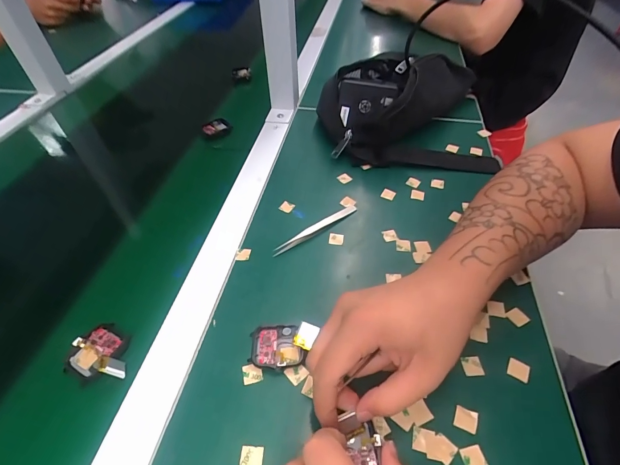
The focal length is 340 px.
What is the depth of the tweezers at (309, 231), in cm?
38.1
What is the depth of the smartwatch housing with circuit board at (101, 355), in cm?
28.7
